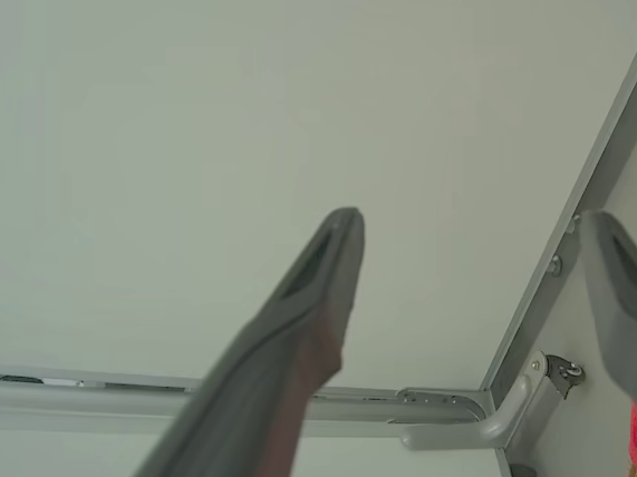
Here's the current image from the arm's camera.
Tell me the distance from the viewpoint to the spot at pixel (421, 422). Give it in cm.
Roughly 98.2cm.
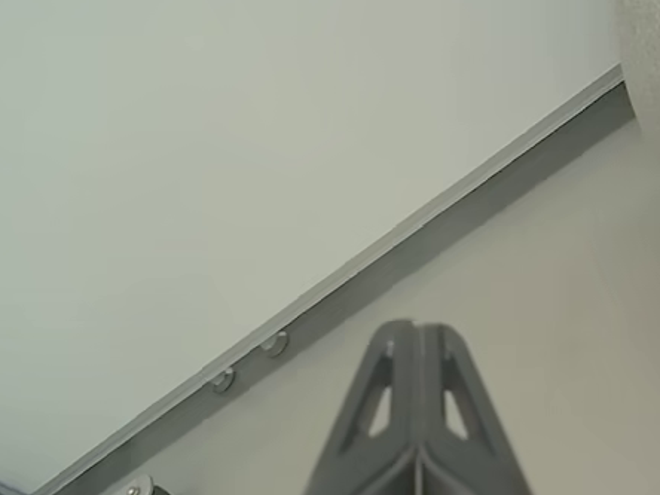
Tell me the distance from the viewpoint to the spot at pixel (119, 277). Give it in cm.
Roughly 79.5cm.
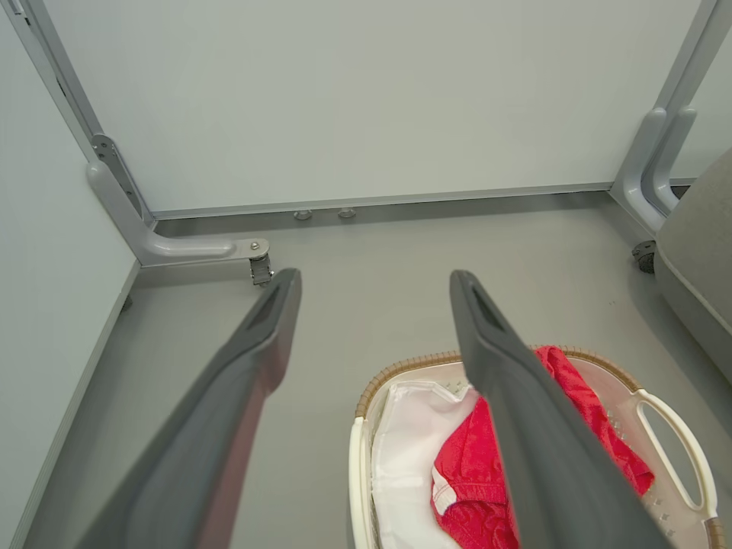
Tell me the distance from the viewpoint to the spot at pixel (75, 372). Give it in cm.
Roughly 44.6cm.
